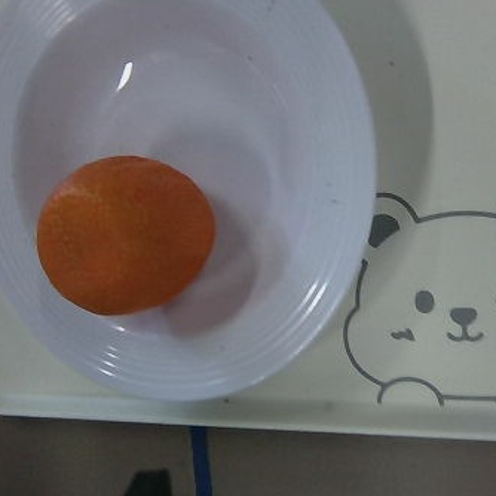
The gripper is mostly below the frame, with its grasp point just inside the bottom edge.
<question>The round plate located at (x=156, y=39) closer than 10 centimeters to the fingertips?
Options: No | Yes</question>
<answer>No</answer>
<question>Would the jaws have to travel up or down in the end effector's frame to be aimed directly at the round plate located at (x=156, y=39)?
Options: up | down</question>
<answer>up</answer>
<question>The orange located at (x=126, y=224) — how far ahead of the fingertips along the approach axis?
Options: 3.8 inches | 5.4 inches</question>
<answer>5.4 inches</answer>
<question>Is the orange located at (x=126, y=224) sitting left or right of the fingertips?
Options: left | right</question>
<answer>left</answer>
